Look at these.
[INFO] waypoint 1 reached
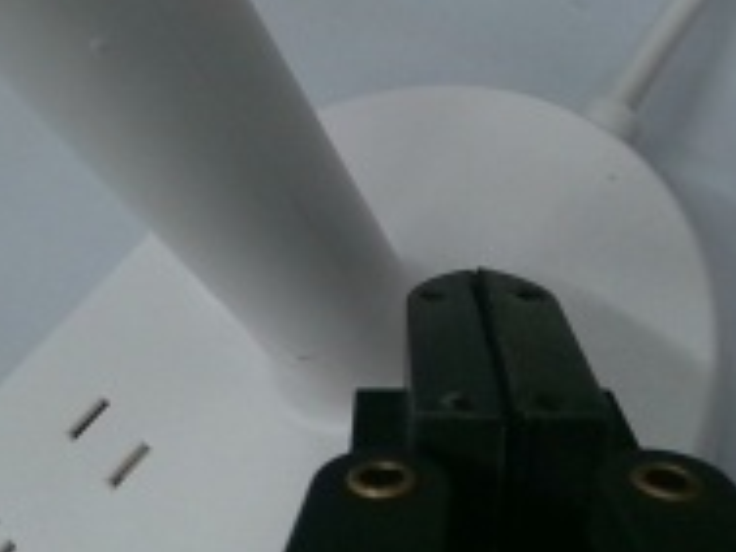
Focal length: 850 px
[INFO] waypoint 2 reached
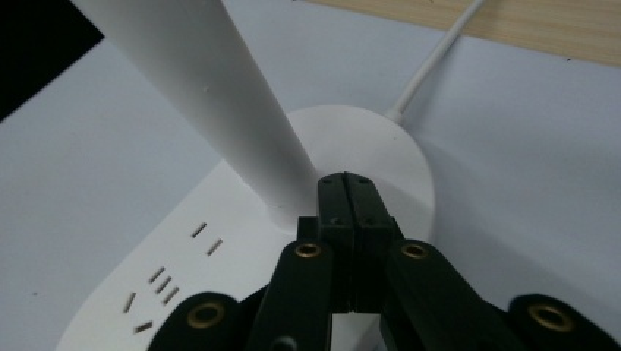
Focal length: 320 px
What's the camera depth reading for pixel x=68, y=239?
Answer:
8.1 inches
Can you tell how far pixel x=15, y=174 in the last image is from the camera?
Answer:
10.6 inches
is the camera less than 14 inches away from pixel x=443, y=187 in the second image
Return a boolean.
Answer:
true
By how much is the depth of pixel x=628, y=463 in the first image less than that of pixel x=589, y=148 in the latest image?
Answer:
2.5 inches
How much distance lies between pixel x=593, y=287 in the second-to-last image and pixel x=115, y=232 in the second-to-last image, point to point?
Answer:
4.9 inches
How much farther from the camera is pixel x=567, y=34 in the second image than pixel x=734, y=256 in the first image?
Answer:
1.6 inches
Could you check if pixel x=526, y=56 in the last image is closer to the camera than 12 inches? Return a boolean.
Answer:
true
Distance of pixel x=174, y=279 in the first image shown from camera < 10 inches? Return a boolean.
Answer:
true
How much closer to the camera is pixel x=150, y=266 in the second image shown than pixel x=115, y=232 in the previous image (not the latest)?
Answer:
2.7 inches
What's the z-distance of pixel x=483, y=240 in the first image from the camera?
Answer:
5.1 inches
